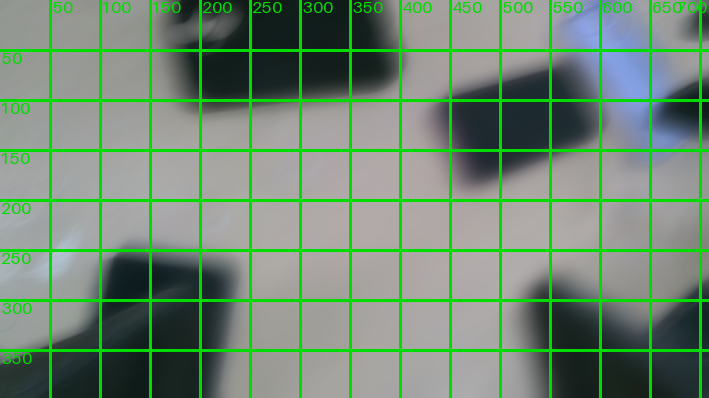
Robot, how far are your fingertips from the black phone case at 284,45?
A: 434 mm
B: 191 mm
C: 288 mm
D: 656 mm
C

